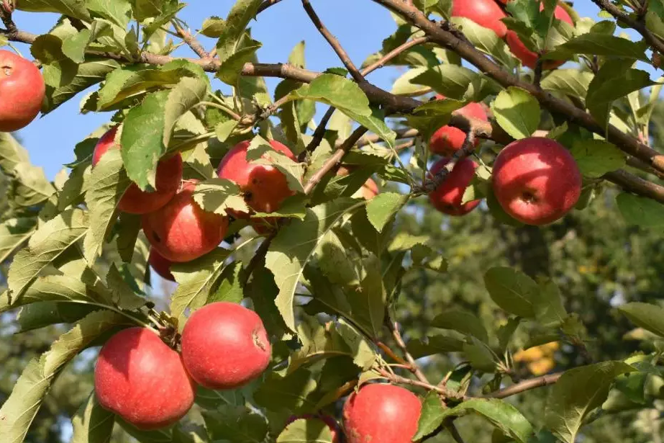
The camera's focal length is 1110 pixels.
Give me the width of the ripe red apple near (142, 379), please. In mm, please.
The real width of the ripe red apple near (142, 379) is roughly 73 millimetres.
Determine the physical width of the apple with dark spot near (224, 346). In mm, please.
The width of the apple with dark spot near (224, 346) is 62 millimetres.
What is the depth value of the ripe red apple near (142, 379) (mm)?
The ripe red apple near (142, 379) lies at roughly 760 millimetres from the camera.
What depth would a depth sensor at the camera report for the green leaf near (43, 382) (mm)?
The distance from the camera to the green leaf near (43, 382) is 790 millimetres.
